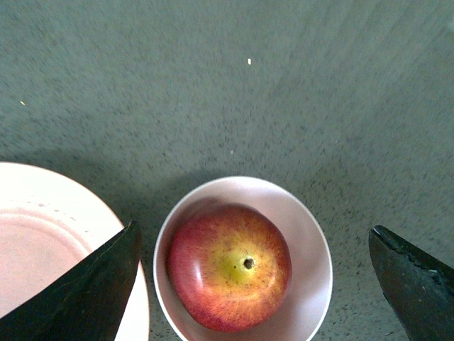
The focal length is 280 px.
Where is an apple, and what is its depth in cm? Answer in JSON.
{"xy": [229, 264], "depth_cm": 15.3}
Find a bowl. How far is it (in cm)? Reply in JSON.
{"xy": [296, 320], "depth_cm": 18.1}
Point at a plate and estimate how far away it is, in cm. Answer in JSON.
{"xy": [54, 222], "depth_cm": 20.9}
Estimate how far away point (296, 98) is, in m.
0.319
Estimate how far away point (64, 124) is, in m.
0.251
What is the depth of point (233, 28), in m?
0.355
